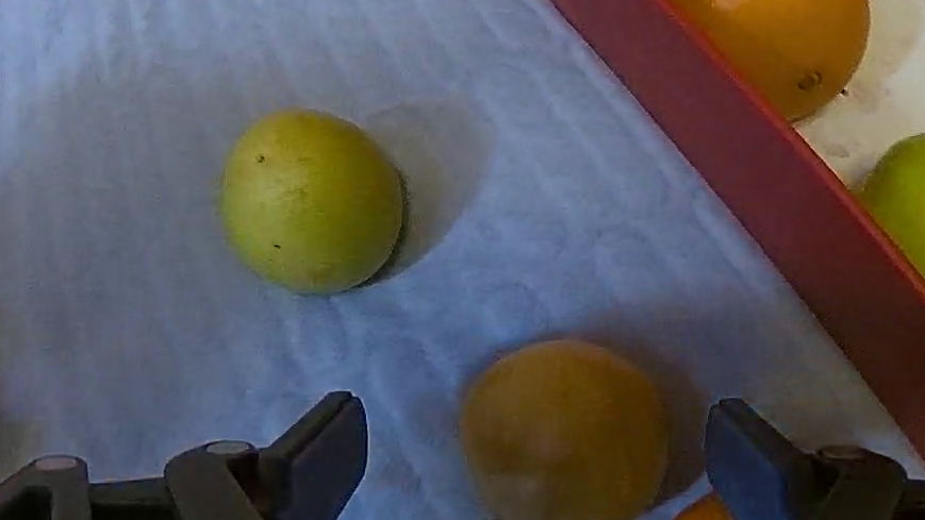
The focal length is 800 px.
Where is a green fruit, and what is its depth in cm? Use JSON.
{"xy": [311, 201], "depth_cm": 17.8}
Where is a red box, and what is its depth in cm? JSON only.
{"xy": [750, 108], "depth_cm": 15.1}
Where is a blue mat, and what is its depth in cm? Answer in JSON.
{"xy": [133, 23], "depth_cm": 26.3}
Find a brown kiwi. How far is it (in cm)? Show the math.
Position in the image: (564, 440)
Opposite edges: (465, 457), (673, 427)
Size in pixels = sqrt((673 - 465)**2 + (457 - 427)**2) = 210 px
True size ~ 4.3 cm
Depth = focal length * true size / size in pixels = 800 * 4.3 / 210 = 16.4 cm
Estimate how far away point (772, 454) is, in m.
0.102
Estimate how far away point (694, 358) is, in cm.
18.9
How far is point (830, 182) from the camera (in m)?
0.138
